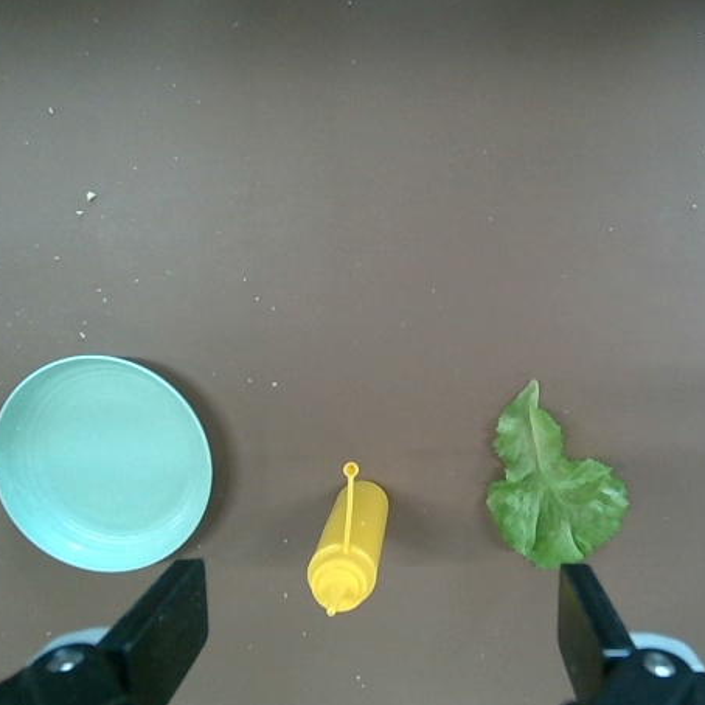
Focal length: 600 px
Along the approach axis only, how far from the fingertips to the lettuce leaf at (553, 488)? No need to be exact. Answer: 0.36 meters or so.
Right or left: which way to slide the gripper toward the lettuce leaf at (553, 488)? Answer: Right, that's it.
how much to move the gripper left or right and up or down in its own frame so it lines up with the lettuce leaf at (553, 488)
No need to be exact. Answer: It's 0.13 meters to the right and 0.10 meters down in the gripper's frame.
